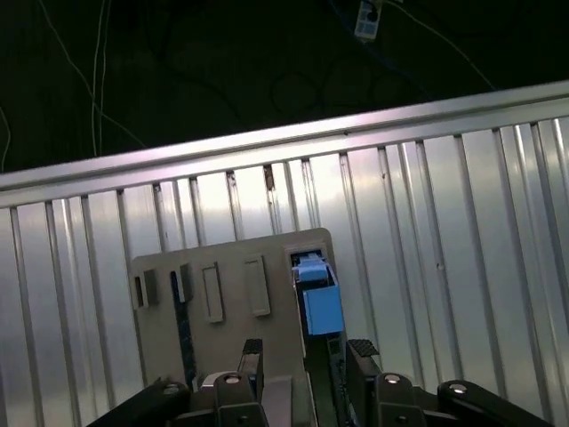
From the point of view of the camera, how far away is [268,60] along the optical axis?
1201mm

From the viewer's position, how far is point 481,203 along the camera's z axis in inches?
14.15

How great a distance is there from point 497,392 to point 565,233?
17.6cm

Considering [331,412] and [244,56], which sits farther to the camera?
[244,56]

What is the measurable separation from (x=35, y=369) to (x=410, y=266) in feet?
1.341

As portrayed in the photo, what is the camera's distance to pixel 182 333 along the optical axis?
339mm

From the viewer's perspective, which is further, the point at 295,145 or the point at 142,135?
the point at 142,135

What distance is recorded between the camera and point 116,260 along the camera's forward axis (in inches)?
14.56

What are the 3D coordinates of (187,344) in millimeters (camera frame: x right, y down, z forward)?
(-94, 123, 344)

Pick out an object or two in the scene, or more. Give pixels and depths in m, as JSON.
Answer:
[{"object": "disk", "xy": [319, 298], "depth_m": 0.203}]

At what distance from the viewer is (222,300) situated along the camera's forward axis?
354mm

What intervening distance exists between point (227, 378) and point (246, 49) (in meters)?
1.266

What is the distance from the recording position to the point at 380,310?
0.358 m

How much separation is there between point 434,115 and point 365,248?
0.509ft

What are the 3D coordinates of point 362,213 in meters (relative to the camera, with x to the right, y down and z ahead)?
(0.082, -0.005, 0.363)

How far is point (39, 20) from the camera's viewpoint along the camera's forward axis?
1265 mm

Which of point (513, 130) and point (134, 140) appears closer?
point (513, 130)

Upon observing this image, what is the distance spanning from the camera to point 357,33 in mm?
1190
